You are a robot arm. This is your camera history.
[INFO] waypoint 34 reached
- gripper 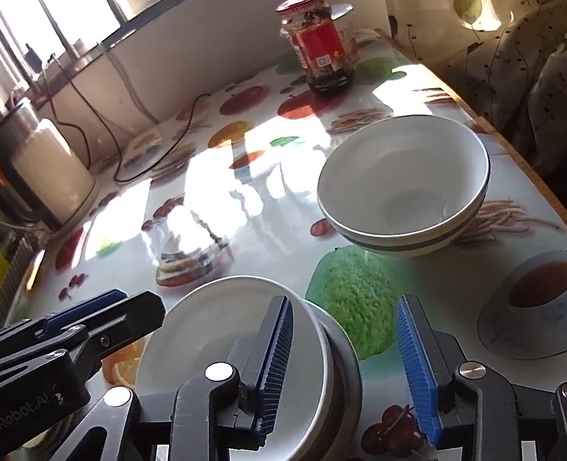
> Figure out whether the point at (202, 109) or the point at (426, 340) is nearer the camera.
the point at (426, 340)
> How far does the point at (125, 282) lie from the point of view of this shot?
36.3 cm
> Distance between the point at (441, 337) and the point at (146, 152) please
61.6 cm
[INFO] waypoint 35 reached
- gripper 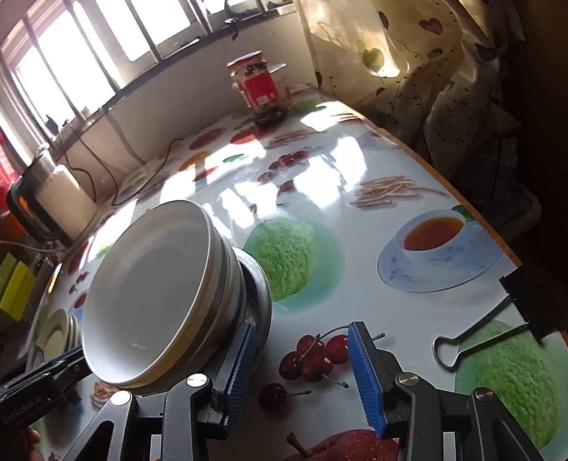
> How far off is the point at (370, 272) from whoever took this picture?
17.5 cm
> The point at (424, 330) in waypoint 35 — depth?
13.0 cm
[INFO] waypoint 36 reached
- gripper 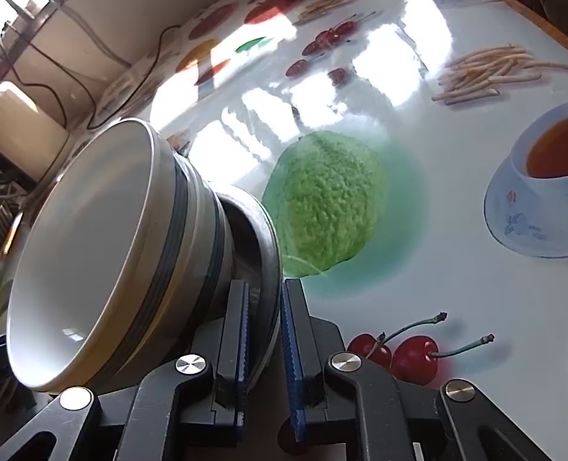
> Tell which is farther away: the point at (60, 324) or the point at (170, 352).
the point at (60, 324)
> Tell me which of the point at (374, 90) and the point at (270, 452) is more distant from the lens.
the point at (374, 90)
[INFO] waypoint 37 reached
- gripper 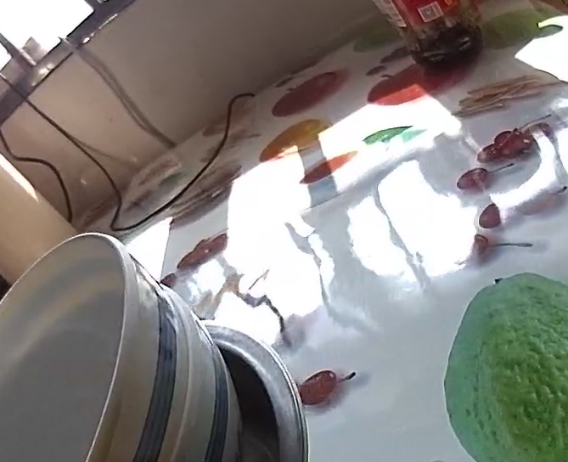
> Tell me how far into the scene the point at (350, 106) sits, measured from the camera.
45.8 cm
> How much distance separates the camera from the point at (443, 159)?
31.0 cm
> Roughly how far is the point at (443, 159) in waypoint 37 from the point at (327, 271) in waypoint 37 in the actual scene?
10.1 cm
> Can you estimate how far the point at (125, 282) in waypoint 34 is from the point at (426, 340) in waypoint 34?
35.4 cm
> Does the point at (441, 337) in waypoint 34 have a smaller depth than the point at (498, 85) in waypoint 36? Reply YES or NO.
YES
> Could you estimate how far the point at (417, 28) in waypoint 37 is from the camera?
40.1 cm
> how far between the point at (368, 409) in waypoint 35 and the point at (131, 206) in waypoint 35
52.2 cm
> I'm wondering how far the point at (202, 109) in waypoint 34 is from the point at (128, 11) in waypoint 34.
28.2 cm
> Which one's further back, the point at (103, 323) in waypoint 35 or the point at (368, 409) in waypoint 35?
the point at (103, 323) in waypoint 35
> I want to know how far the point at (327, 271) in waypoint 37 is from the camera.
29.2 cm
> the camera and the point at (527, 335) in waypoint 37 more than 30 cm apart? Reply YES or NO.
NO
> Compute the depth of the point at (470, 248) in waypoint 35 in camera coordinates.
15.2 cm
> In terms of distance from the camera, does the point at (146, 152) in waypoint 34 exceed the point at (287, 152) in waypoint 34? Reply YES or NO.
YES
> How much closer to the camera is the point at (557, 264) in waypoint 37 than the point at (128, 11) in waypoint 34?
35.2 cm
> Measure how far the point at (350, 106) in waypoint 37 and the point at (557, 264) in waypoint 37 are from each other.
28.9 cm
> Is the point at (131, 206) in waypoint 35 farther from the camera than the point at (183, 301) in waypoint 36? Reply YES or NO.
YES
